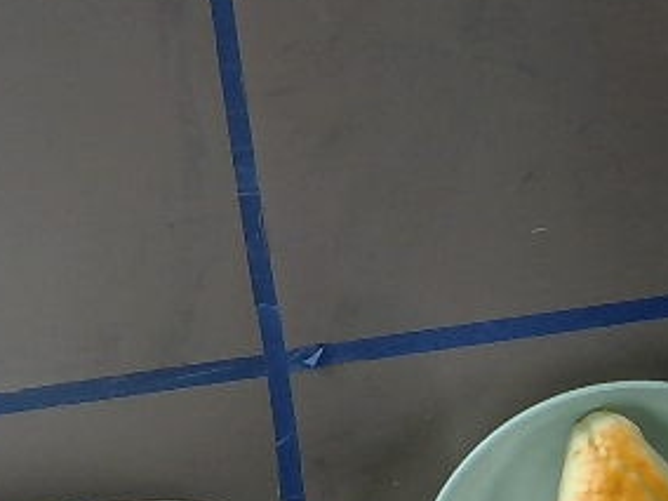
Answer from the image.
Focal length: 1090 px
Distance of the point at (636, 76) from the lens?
roughly 496 mm
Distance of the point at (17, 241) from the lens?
roughly 484 mm
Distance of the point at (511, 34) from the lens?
roughly 493 mm
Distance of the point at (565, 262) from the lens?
roughly 496 mm
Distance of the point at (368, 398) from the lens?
roughly 493 mm
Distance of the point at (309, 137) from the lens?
roughly 489 mm
